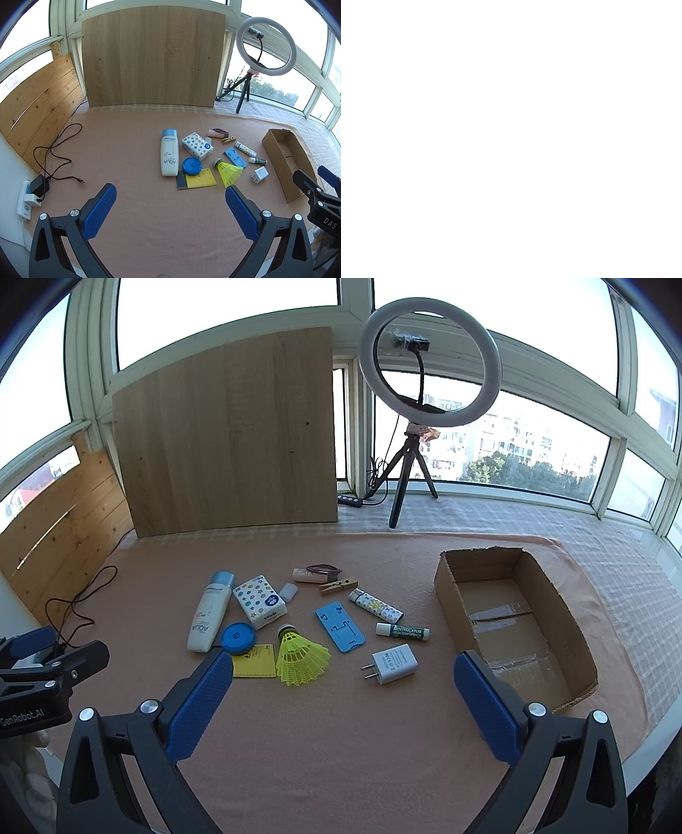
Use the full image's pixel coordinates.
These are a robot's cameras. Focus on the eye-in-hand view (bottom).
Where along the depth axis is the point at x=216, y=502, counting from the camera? 518 millimetres
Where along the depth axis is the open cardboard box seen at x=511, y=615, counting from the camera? 341 millimetres
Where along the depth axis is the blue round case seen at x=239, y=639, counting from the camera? 326 millimetres
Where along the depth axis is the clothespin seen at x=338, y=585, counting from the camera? 395 millimetres
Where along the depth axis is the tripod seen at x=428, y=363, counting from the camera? 401 millimetres
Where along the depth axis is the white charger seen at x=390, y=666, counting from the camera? 284 millimetres
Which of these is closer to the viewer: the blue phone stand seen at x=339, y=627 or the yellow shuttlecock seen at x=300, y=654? the yellow shuttlecock
